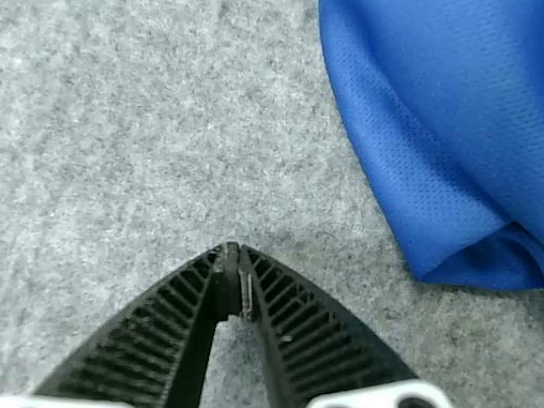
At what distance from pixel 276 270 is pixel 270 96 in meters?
0.057

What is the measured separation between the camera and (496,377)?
5.42 inches

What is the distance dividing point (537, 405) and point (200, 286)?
9.7cm

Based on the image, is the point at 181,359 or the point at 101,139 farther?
the point at 101,139

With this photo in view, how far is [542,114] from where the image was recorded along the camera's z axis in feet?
0.346

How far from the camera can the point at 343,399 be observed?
0.250ft

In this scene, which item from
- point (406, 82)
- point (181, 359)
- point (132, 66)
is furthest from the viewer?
point (132, 66)

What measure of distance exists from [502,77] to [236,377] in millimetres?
100

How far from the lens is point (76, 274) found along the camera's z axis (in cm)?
13.9

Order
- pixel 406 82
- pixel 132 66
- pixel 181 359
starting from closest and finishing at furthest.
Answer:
pixel 181 359, pixel 406 82, pixel 132 66

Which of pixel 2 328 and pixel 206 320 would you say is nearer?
pixel 206 320

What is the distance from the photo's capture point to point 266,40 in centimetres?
14.9

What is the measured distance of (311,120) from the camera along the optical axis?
0.478 ft

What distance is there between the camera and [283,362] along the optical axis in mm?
88

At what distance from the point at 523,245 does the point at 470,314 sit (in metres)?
0.025

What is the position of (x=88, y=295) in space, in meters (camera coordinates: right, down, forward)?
(-0.052, 0.026, 0.138)

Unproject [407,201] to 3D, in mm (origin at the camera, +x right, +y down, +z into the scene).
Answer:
(34, -1, 125)

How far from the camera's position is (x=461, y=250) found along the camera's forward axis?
13.1 cm

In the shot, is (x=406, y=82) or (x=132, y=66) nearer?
(x=406, y=82)

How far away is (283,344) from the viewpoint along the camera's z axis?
0.092m

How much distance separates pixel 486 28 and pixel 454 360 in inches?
3.43

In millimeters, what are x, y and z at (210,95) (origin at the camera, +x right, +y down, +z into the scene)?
(-19, -33, 146)

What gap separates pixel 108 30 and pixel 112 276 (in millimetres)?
75
